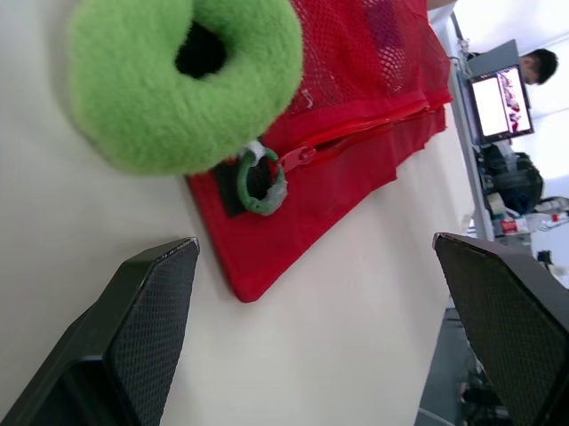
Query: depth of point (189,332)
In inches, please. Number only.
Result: 3.6
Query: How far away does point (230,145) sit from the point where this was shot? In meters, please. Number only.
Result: 0.087
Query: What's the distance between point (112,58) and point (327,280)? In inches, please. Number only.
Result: 4.8
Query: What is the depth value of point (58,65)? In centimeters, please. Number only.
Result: 7.2
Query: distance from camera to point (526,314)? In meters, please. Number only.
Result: 0.063
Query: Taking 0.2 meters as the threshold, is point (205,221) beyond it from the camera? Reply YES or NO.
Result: NO
